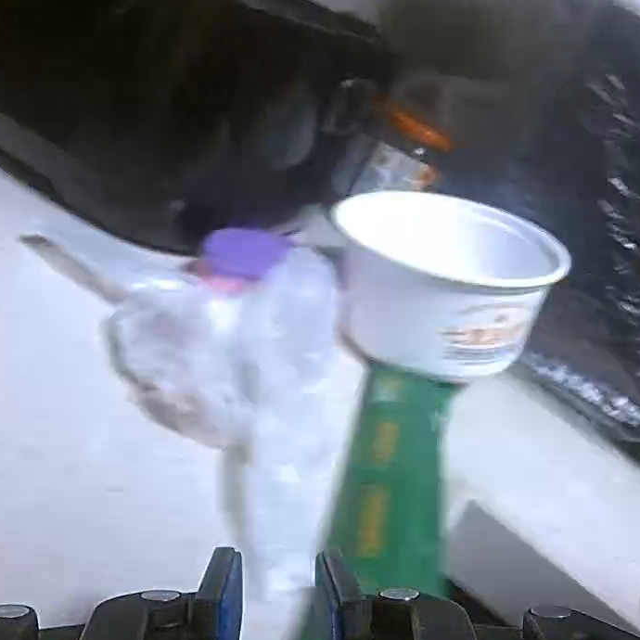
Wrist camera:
What's the grasp width for the white paper cup in centimetres? Reply in plain English.

About 11.8cm.

